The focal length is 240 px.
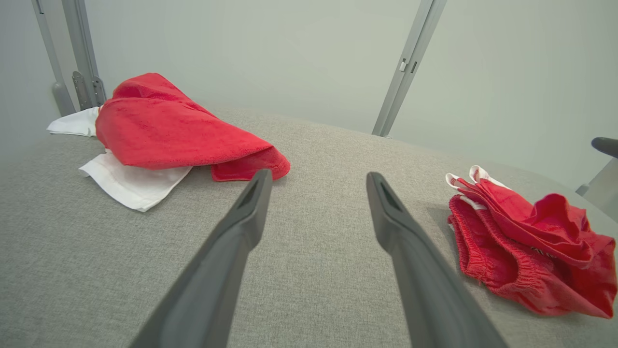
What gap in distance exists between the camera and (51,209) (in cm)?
20.8

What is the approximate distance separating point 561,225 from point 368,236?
181 millimetres

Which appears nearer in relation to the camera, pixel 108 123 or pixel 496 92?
pixel 108 123

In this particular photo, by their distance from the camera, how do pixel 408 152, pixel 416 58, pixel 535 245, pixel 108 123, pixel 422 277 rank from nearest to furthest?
1. pixel 422 277
2. pixel 535 245
3. pixel 108 123
4. pixel 408 152
5. pixel 416 58

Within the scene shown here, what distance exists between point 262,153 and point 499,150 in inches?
38.02

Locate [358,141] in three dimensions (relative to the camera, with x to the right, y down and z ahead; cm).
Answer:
(9.6, -4.7, 44.7)

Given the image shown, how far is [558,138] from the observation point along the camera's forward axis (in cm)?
81.6

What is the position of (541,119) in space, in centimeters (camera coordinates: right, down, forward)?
(80.7, -16.1, 78.0)

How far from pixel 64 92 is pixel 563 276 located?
43.27 inches

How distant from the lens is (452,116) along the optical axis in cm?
78.9

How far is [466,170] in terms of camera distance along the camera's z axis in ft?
1.438

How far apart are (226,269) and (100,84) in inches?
39.64

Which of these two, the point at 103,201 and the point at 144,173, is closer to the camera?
the point at 103,201

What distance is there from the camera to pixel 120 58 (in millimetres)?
711

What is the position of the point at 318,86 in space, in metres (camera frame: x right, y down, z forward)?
(0.033, -0.251, 0.739)

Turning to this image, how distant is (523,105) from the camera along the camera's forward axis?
754mm

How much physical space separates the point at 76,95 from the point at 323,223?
93.2 cm

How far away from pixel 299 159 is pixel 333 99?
47.4 cm

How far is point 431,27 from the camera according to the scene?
2.120ft

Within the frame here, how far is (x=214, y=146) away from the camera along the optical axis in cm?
24.7

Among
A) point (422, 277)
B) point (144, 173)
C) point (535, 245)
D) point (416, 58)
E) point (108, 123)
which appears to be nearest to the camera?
point (422, 277)

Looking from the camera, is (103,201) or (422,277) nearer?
(422,277)

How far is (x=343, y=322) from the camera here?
0.187 metres
